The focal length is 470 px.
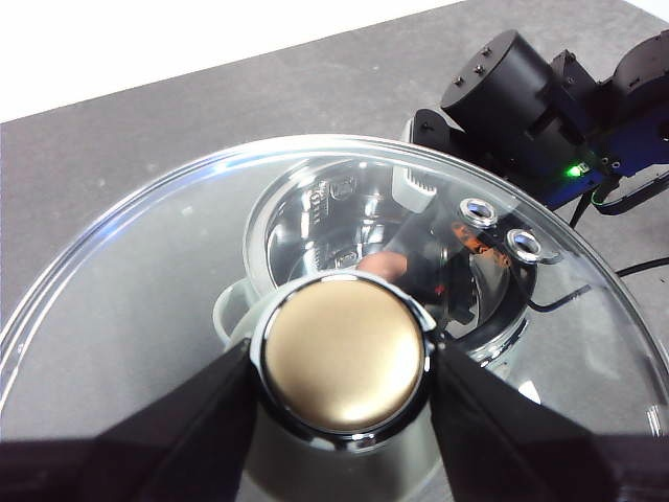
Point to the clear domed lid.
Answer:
(158,272)

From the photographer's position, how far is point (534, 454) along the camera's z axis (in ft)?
0.232

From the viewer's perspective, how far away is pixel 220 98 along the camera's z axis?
746 millimetres

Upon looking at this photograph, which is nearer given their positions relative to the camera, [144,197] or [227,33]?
[144,197]

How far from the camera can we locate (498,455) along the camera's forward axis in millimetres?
82

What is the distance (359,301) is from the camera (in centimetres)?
11.2

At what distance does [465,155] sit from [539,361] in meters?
0.274

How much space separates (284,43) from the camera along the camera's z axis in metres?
0.794

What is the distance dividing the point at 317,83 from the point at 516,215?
2.088 feet

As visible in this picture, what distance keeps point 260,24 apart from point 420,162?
2.137 ft

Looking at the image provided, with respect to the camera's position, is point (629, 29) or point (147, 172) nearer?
point (147, 172)

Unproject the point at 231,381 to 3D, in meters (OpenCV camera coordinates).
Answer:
(-0.024, 0.028, 0.101)

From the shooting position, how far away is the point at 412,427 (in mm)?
107

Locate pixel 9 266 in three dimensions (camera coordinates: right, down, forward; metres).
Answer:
(-0.374, 0.017, 0.537)

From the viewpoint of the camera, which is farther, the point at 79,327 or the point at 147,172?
the point at 147,172

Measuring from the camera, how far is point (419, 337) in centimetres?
11.0

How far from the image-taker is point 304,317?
0.110m

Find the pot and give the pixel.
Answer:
[315,224]

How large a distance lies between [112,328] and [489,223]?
364 millimetres
